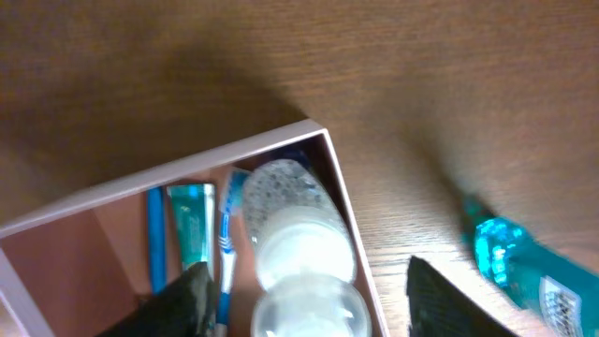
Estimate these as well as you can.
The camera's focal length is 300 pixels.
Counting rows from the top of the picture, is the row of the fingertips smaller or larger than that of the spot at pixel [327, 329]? smaller
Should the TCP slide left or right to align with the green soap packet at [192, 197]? left
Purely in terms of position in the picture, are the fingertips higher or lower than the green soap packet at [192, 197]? lower
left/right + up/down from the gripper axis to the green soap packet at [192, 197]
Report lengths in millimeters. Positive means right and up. [-83, -50]
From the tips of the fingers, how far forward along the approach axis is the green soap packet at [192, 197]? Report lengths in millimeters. 136
